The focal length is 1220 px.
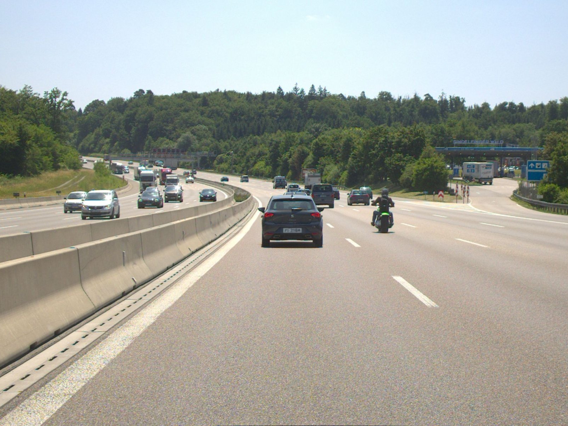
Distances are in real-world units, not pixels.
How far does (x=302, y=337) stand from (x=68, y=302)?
8.67ft

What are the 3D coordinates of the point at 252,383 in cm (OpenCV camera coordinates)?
(-26, 140, 1006)

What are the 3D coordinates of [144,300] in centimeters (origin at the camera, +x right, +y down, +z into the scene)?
(-207, 129, 1814)

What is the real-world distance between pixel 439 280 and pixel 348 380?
12179mm

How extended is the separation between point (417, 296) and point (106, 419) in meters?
10.8

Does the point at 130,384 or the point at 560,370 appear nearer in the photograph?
the point at 130,384

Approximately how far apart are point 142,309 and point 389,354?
18.7 feet

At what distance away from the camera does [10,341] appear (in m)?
10.8

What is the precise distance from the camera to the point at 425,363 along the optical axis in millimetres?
11308

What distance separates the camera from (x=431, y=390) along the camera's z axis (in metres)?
9.67

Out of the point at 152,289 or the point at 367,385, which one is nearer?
the point at 367,385

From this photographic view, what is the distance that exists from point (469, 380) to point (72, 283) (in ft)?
18.2

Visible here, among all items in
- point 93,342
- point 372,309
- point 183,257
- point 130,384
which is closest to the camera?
point 130,384

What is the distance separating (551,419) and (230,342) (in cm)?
515

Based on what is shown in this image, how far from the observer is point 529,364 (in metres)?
11.2

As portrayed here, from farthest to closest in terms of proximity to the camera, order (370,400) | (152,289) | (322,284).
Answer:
(322,284), (152,289), (370,400)

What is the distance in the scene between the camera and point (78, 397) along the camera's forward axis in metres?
9.41

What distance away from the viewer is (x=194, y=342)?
13.0m

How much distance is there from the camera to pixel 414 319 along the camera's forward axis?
608 inches

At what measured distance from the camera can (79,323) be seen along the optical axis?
13.5 meters

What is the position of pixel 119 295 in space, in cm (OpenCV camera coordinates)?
(-225, 113, 1669)

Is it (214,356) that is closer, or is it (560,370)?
(560,370)

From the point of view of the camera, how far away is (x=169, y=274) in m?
22.1
